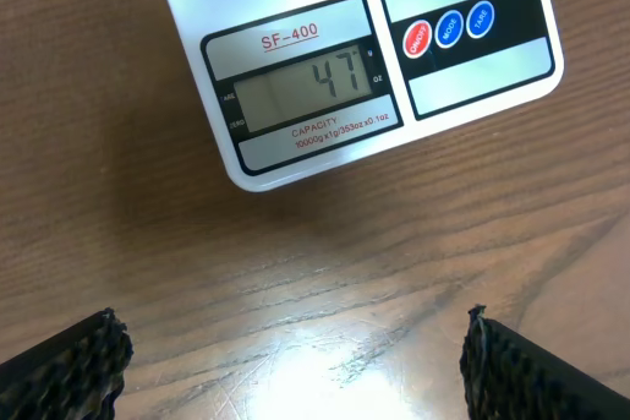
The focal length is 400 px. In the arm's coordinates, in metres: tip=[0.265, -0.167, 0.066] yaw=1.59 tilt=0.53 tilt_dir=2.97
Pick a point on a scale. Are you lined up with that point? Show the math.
Scale: at (343, 66)
Where the gripper would land: (276, 292)
Gap right in the picture ≈ 0.024 m
Gap up in the picture ≈ 0.090 m
Picture right, in the arm's axes = (cos(yaw), sin(yaw)) = (cos(1.59), sin(1.59)) = (-0.019, 1.000)
Picture up, in the arm's axes = (-sin(yaw), cos(yaw)) = (-1.000, -0.019)
Move = gap right · picture right + gap up · picture up = 0.024 · (-0.019, 1.000) + 0.090 · (-1.000, -0.019) = (-0.090, 0.022) m
Goal = tip + move = (0.265, -0.167) + (-0.090, 0.022) = (0.175, -0.145) m
Length of the move = √((-0.090)² + 0.022²) = 0.093 m
Lined up (within 0.02 m)? 0.093 ≥ 0.02, so no
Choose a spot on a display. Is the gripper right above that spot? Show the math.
Display: at (322, 82)
Where the gripper would land: (276, 292)
Gap right in the picture ≈ 0.016 m
Gap up in the picture ≈ 0.084 m
Picture right, in the arm's axes = (cos(yaw), sin(yaw)) = (cos(1.59), sin(1.59)) = (-0.019, 1.000)
Picture up, in the arm's axes = (-sin(yaw), cos(yaw)) = (-1.000, -0.019)
Move = gap right · picture right + gap up · picture up = 0.016 · (-0.019, 1.000) + 0.084 · (-1.000, -0.019) = (-0.084, 0.014) m
Goal = tip + move = (0.265, -0.167) + (-0.084, 0.014) = (0.181, -0.153) m
Length of the move = √((-0.084)² + 0.014²) = 0.085 m
Lined up (within 0.02 m)? 0.085 ≥ 0.02, so no
